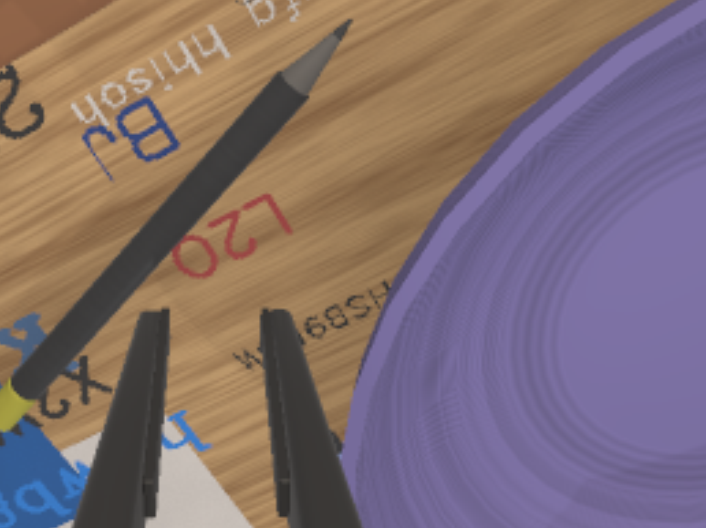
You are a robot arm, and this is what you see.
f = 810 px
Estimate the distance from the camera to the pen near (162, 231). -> 6.4 inches
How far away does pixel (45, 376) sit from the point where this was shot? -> 6.9 inches
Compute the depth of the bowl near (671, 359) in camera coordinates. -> 8.1 inches
